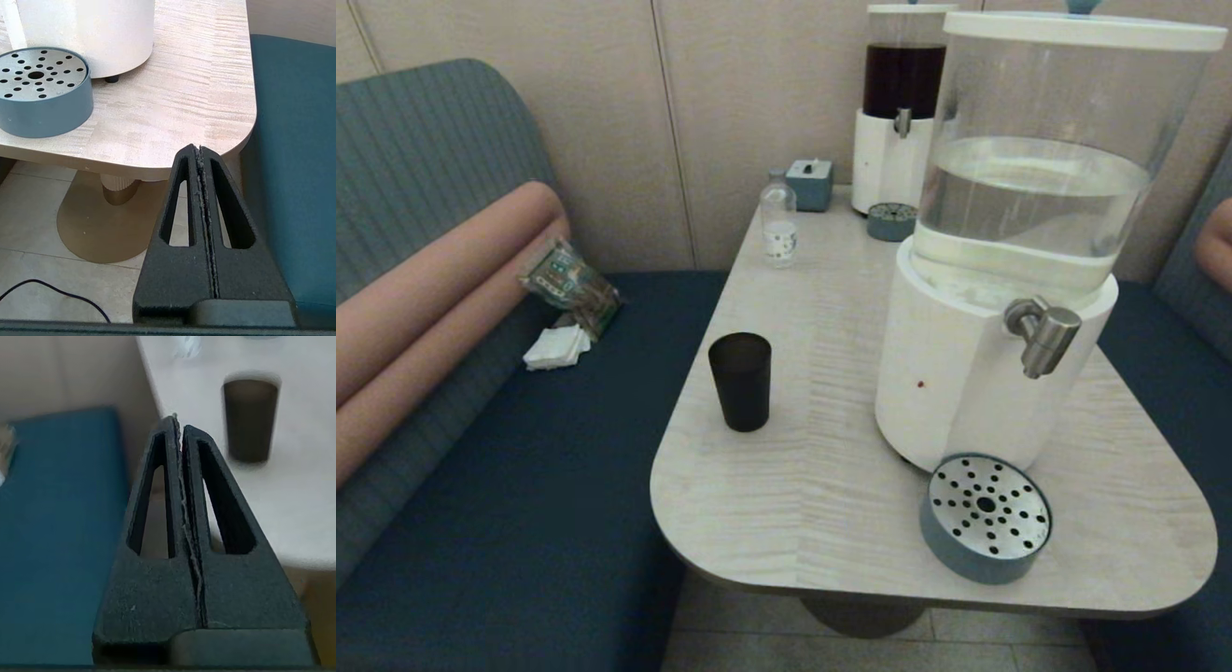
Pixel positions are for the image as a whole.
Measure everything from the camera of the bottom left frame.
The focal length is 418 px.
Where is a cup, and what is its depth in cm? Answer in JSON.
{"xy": [250, 418], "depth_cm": 54.8}
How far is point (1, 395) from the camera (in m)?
1.571
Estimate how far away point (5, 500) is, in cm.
113.3
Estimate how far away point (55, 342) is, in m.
1.492
